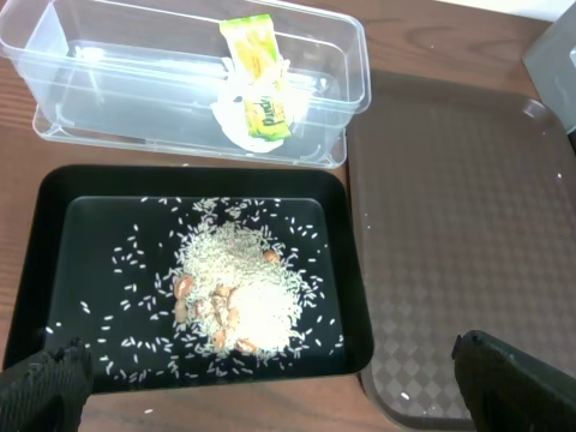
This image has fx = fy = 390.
Prompt: Looking at the black tray near <96, 199>, how wide is it?
(1) 59.5 centimeters (2) 19.0 centimeters (3) 33.6 centimeters
Response: (2) 19.0 centimeters

